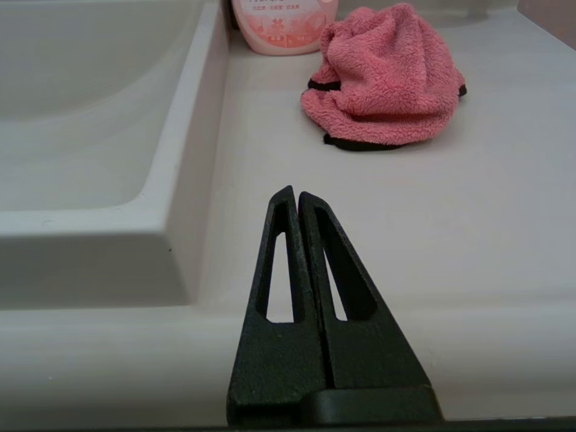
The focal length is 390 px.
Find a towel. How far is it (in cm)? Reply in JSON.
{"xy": [384, 78], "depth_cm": 28.1}
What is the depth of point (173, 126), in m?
0.235
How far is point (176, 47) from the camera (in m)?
0.376
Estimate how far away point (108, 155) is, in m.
0.365
